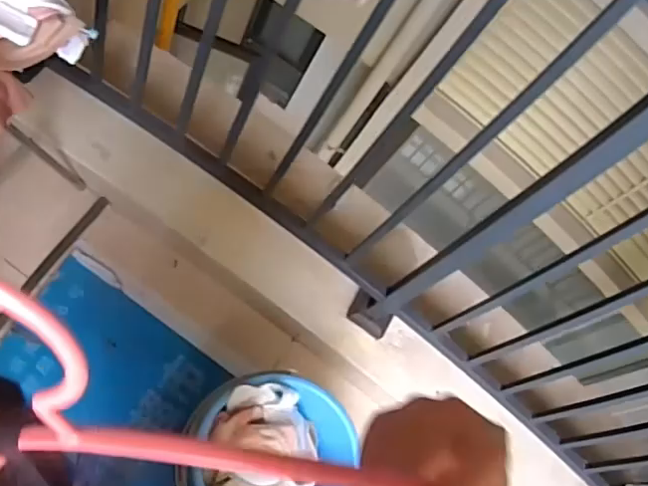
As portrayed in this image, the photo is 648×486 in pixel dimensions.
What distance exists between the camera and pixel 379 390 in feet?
4.757

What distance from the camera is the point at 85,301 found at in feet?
4.404

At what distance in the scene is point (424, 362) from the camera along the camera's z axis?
1.464 metres

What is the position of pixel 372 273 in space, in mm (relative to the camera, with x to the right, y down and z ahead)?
(125, 75, 1559)

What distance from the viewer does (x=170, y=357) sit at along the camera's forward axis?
53.93 inches

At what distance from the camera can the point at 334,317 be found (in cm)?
148.1

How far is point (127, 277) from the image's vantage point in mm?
1395

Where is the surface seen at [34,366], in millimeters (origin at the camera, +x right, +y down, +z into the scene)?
(-641, 271, 1238)

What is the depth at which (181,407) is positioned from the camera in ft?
4.330

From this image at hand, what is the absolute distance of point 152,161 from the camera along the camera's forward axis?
1389 millimetres

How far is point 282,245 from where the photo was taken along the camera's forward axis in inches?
55.36

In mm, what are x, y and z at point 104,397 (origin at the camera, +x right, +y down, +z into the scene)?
(-487, 344, 1275)
